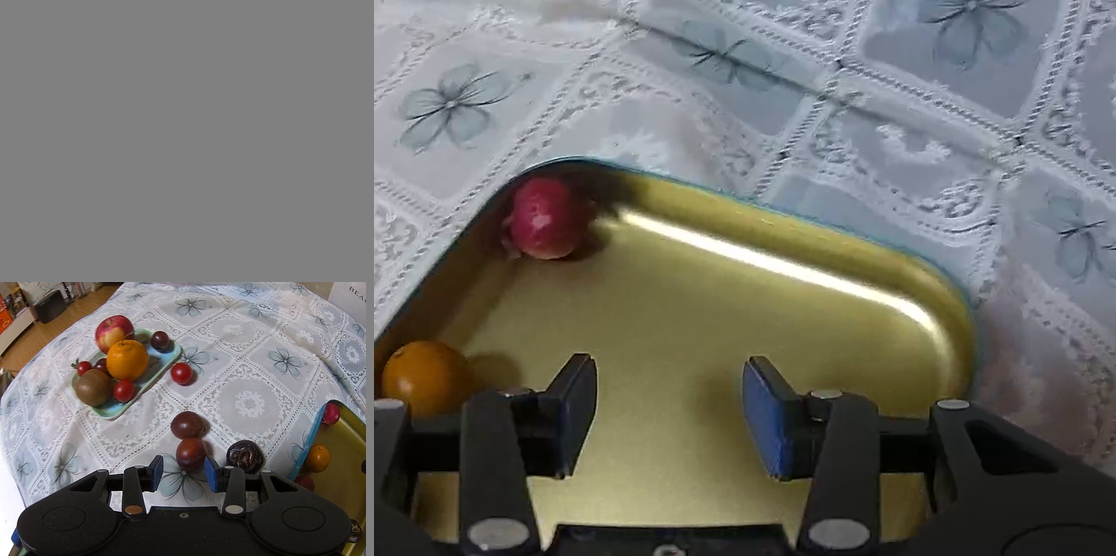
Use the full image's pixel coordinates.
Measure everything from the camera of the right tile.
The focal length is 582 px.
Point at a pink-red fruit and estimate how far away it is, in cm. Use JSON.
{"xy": [548, 228], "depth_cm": 24.2}
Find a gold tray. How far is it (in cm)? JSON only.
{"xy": [737, 308], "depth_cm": 23.7}
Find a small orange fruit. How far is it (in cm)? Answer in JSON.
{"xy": [425, 378], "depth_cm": 20.0}
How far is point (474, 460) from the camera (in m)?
0.07
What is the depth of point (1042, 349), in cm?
24.1
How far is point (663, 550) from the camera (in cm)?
5.5
